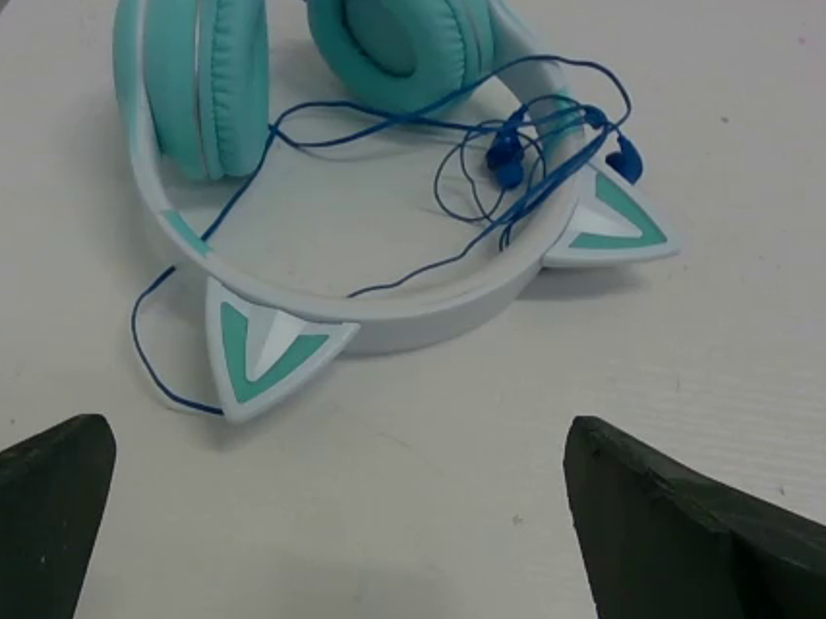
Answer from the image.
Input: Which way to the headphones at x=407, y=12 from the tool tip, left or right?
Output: Right.
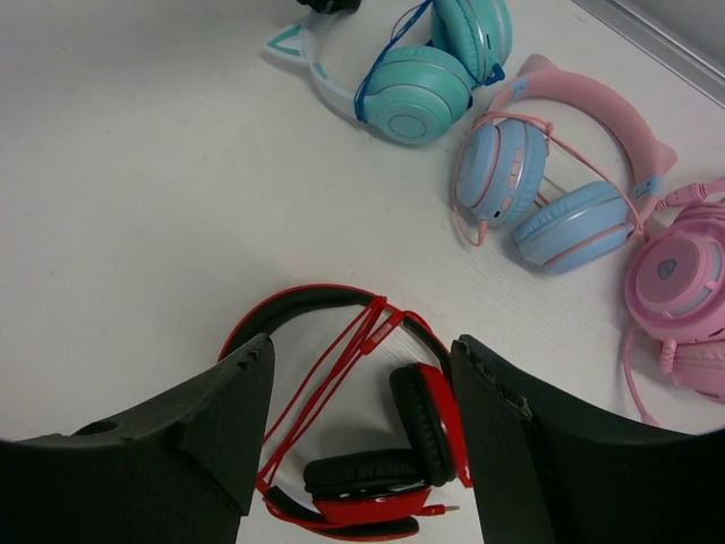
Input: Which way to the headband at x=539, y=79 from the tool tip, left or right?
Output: Right.
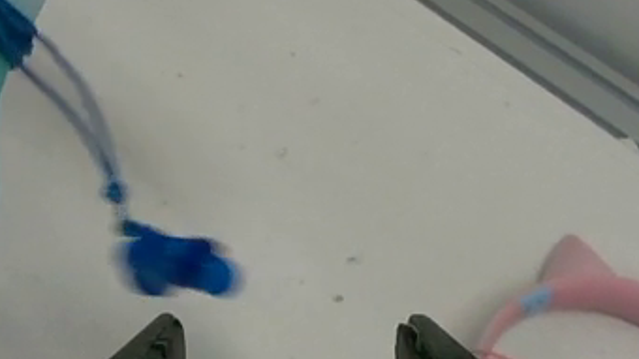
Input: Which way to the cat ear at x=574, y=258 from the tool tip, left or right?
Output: Right.
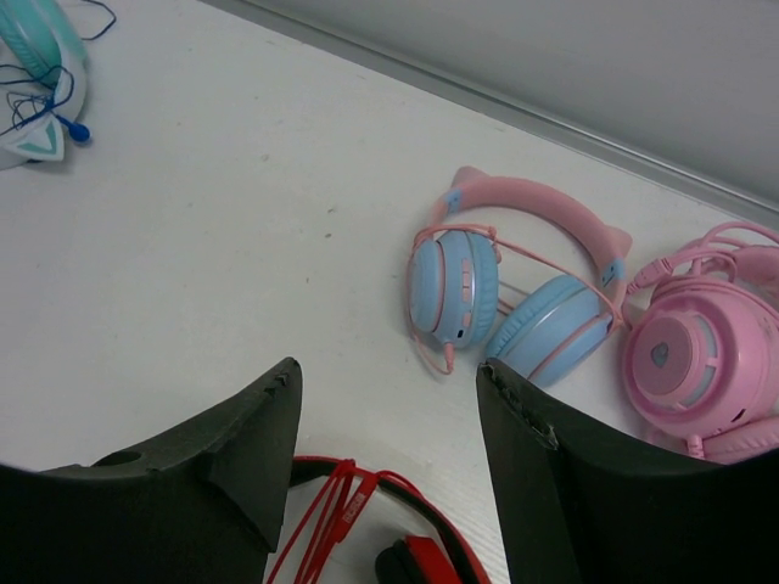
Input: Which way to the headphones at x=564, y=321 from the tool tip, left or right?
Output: Right.
